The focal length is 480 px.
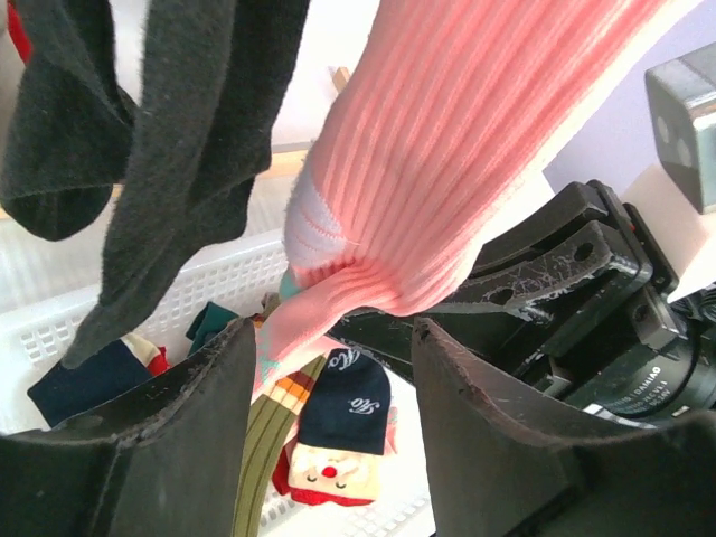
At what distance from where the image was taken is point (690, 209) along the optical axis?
16.4 centimetres

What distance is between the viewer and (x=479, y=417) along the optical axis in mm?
77

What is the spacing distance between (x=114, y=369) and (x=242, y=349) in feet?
0.866

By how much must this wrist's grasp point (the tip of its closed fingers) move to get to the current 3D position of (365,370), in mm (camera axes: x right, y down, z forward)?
(14, 69, 261)

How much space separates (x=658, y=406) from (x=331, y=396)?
242mm

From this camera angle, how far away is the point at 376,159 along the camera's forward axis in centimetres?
15.1

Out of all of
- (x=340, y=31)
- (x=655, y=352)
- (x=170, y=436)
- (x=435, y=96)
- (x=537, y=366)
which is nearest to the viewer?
(x=170, y=436)

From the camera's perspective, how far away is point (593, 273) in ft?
0.540

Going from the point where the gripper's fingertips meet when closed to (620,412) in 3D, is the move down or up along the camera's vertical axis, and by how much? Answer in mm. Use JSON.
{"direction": "down", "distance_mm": 43}

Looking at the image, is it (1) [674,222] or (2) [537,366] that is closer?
(1) [674,222]

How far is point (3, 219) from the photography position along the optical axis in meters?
0.412

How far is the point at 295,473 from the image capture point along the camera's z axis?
392mm

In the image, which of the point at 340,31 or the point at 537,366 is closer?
the point at 537,366

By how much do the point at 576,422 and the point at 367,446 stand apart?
0.349m

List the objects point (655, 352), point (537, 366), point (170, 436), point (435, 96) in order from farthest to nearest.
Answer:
point (537, 366), point (655, 352), point (435, 96), point (170, 436)

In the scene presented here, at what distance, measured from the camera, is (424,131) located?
136 mm

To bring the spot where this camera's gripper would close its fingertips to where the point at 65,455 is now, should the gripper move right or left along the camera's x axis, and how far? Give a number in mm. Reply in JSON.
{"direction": "left", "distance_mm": 20}

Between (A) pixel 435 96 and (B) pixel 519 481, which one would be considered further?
(A) pixel 435 96

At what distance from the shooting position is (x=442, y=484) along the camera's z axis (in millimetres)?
103

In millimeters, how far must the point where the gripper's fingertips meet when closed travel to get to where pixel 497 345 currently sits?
84

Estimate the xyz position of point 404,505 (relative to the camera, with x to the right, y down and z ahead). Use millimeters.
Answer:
(39, 200, 405)

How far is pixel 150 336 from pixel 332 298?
10.27 inches

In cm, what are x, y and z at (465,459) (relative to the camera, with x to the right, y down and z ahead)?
(1.9, 3.4, 8.6)

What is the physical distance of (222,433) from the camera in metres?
0.101

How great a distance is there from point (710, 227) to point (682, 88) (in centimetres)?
4.5

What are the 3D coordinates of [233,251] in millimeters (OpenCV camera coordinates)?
(-102, -14, 386)

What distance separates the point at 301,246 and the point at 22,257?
0.348 metres
